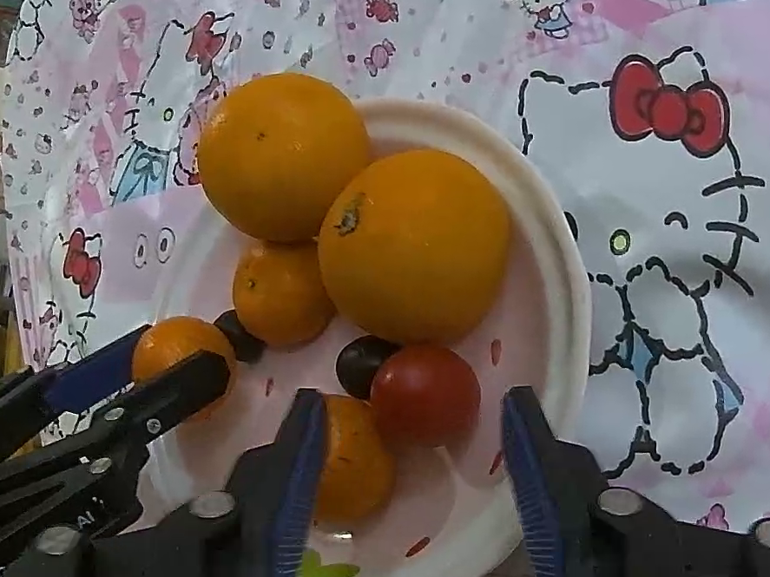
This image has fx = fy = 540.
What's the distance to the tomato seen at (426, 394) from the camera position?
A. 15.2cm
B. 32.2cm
A
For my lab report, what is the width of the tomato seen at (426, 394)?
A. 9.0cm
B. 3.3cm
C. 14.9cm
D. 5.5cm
B
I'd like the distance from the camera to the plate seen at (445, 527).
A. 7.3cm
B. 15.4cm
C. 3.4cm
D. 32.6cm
B
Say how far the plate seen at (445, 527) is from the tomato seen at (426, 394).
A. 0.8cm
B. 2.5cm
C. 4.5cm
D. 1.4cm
C
